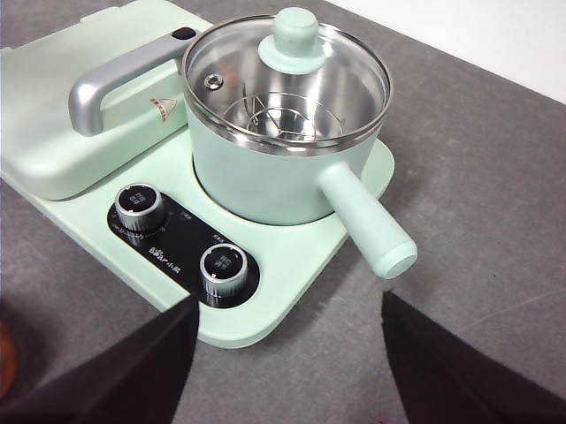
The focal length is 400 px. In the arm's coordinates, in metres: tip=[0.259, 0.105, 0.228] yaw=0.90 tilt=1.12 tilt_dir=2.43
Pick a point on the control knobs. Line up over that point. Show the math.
Control knobs: pixel (224, 268)
Going straight down, the gripper lands: below the picture
Gap right in the picture ~ -0.037 m
Gap up in the picture ~ 0.097 m
Picture right, in the arm's axes = (cos(yaw), sin(yaw)) = (cos(0.90), sin(0.90)) = (0.622, 0.783)
Picture up, in the arm's axes = (-sin(yaw), cos(yaw)) = (-0.783, 0.622)
Move = gap right * picture right + gap up * picture up = -0.037 * (0.622, 0.783) + 0.097 * (-0.783, 0.622) = (-0.099, 0.031) m
Goal = tip + move = (0.259, 0.105) + (-0.099, 0.031) = (0.160, 0.136) m
Distance to move = sqrt((-0.099)**2 + 0.031**2) = 0.104 m
Already lined up (within 0.02 m)? 0.104 >= 0.02, so no
